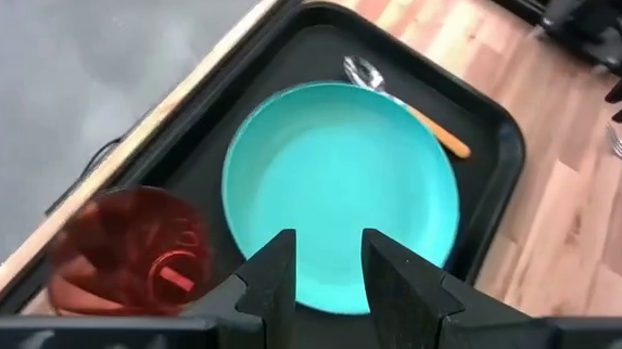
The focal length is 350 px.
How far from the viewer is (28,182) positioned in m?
1.164

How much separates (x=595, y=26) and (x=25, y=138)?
1588mm

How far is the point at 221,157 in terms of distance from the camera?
1.285ft

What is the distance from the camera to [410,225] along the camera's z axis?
0.400 meters

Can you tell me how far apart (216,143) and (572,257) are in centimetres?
44.9

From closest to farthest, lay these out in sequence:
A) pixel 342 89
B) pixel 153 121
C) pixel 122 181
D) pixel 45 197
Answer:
pixel 122 181
pixel 153 121
pixel 342 89
pixel 45 197

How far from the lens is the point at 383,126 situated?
17.03 inches

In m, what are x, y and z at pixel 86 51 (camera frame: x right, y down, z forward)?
(-0.891, -0.488, 1.370)

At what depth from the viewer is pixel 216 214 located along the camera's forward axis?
1.213 feet

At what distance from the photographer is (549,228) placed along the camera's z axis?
1.447ft

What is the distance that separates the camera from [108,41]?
1.400 metres

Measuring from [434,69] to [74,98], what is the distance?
1.347m

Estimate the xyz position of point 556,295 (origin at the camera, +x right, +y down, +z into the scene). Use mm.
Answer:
(286, 141, 410)

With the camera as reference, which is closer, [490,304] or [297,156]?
[490,304]

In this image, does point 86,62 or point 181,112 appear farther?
point 86,62

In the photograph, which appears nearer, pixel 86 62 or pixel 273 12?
pixel 273 12

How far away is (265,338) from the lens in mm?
57

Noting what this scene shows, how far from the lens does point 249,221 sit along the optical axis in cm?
35.6

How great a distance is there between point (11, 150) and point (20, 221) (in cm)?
26.7

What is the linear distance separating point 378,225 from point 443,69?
23.1cm

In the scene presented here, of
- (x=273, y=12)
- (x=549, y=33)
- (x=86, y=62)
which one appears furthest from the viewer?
(x=86, y=62)

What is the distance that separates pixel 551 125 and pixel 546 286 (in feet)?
0.746

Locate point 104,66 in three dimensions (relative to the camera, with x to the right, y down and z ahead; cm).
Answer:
(-81.1, -42.5, 136.1)
